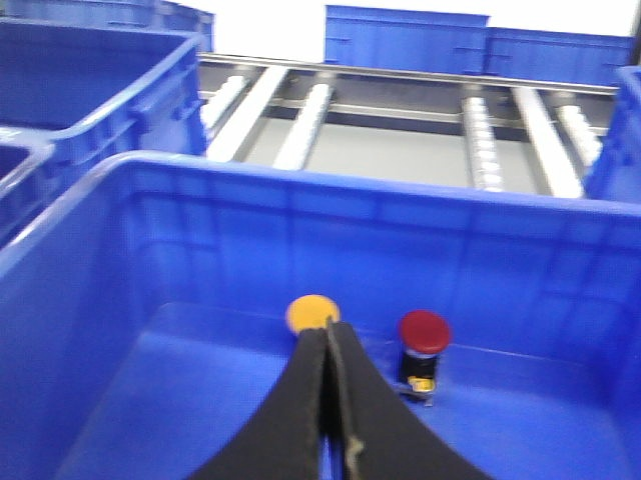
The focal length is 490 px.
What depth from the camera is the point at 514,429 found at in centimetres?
38.3

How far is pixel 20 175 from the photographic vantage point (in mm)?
370

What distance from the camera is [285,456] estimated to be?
6.6 cm

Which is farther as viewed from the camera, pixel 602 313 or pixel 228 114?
pixel 228 114

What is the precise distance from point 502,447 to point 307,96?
81.0cm

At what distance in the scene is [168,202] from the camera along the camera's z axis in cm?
40.6

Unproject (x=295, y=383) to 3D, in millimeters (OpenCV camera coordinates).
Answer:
(-4, 27, 86)

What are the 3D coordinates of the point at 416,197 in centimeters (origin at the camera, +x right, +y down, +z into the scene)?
(7.2, -2.3, 36.1)

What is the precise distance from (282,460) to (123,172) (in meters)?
0.360

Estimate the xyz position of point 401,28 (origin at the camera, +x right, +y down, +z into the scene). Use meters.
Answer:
(0.222, -0.531, 1.314)

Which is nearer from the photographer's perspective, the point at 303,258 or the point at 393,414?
the point at 393,414

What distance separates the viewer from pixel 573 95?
0.953 metres

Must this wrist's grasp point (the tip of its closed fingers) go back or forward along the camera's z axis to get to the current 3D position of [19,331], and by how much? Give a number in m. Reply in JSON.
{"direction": "forward", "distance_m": 0.184}

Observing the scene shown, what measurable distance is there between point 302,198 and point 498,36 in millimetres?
1468

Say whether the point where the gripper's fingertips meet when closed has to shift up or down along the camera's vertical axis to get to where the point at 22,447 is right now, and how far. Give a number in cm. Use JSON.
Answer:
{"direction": "down", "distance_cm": 10.6}

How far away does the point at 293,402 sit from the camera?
0.080 m

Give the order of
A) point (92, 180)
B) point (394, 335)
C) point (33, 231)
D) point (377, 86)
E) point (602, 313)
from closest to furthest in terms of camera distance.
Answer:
point (33, 231)
point (92, 180)
point (602, 313)
point (394, 335)
point (377, 86)

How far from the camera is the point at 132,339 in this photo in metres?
0.434

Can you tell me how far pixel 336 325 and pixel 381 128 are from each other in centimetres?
94.2

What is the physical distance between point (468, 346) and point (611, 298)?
0.121m

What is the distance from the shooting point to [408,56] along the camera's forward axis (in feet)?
4.404

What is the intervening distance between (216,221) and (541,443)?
0.304 meters

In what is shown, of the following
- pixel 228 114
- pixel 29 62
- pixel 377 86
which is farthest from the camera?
pixel 377 86

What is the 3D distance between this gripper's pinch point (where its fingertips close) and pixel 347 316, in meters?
0.334

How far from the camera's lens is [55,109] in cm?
75.2

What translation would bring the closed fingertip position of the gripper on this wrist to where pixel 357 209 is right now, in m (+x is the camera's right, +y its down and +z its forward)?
(0.027, -0.047, 0.259)
